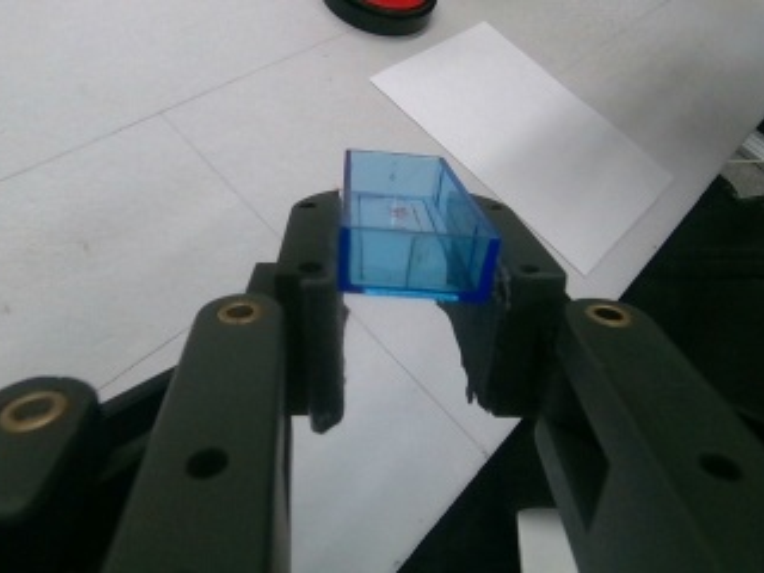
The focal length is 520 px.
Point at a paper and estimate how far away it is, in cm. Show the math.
Pixel: (540, 149)
Endpoints: (429, 50), (629, 227)
Size in pixels = sqrt((629 - 429)^2 + (227 - 50)^2) = 267 px
Physical size ≈ 14.8 cm
Depth = focal length * physical size / size in pixels = 520 * 14.8 / 267 = 28.8 cm
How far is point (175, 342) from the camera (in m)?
0.183
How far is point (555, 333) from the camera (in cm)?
8.7
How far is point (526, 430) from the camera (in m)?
0.216
